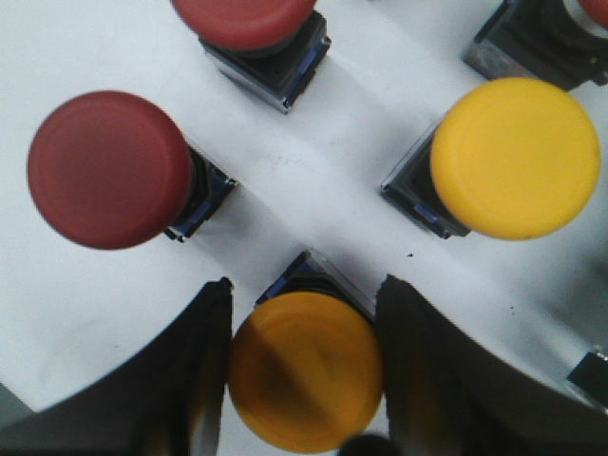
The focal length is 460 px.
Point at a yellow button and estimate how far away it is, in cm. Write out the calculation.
Position in the image: (516, 151)
Edge pixels: (515, 78), (515, 238)
Apparent span = 238 - 78 = 160 px
True span ≈ 3.7 cm
Depth = focal length * true span / apparent span = 460 * 3.7 / 160 = 10.6 cm
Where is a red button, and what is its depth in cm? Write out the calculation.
Position in the image: (110, 165)
Edge pixels: (41, 212), (177, 127)
Apparent span = sqrt((177 - 41)^2 + (212 - 127)^2) = 160 px
True span ≈ 3.8 cm
Depth = focal length * true span / apparent span = 460 * 3.8 / 160 = 10.9 cm
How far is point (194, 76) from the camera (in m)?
0.186
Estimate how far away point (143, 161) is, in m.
0.110
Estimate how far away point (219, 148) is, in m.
0.185
